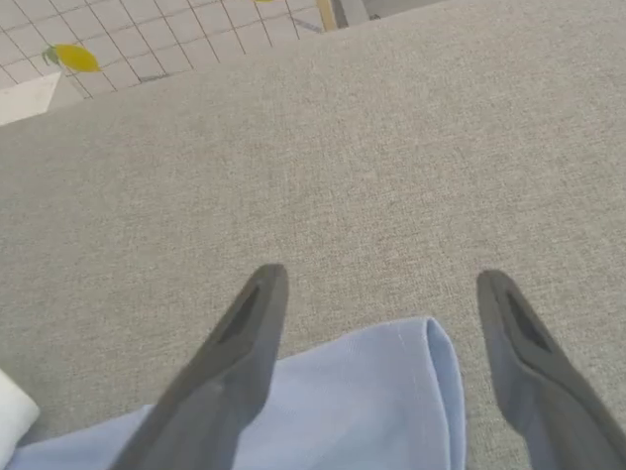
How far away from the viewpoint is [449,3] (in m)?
0.340

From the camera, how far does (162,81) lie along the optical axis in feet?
1.216

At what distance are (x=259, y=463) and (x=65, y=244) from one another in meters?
0.172

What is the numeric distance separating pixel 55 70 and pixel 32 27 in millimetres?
80

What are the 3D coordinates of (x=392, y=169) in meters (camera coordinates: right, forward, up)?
(0.041, 0.242, 0.033)

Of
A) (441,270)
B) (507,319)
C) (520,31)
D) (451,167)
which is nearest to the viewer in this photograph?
(507,319)

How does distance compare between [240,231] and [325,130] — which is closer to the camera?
[240,231]

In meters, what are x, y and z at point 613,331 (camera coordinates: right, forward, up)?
(0.113, 0.173, -0.036)

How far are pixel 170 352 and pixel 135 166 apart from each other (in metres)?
0.132

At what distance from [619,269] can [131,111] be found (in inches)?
12.24

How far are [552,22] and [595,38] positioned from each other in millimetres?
31

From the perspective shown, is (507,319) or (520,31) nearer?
(507,319)

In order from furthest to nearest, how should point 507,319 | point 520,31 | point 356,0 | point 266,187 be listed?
point 356,0 > point 520,31 > point 266,187 > point 507,319

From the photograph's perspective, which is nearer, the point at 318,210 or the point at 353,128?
the point at 318,210

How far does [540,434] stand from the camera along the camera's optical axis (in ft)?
0.240

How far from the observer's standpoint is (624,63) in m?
0.248

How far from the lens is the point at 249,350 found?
3.29 inches

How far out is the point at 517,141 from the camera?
23.4 centimetres

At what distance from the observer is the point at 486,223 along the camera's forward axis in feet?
0.690

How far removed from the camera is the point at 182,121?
1.045ft

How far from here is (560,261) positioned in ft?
0.632

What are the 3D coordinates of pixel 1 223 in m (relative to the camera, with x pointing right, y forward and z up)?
(-0.179, 0.301, 0.007)

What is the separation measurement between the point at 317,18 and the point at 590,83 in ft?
2.133
